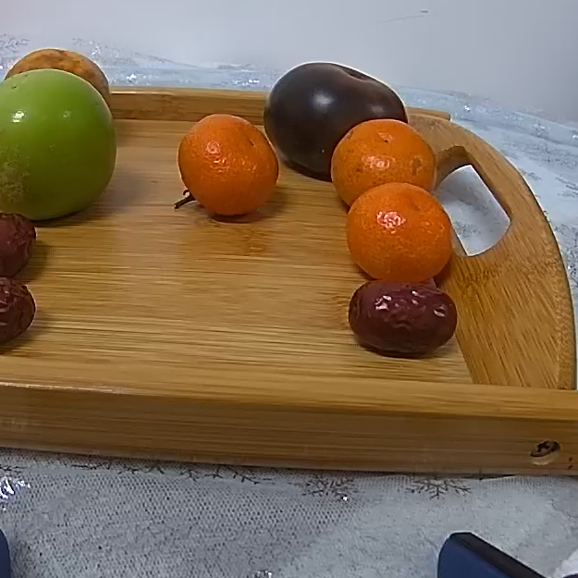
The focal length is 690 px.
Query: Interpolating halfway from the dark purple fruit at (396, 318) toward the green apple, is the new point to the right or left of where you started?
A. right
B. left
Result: B
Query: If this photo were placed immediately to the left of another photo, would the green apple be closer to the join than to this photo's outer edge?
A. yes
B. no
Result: B
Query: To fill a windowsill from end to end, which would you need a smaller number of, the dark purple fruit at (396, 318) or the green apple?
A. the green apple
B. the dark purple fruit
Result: A
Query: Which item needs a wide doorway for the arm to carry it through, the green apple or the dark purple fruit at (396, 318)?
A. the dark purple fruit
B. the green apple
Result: B
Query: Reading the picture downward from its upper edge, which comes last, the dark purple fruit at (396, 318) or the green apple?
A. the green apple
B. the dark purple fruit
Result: B
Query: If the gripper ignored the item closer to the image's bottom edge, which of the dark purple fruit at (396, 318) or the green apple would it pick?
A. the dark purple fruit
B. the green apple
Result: B
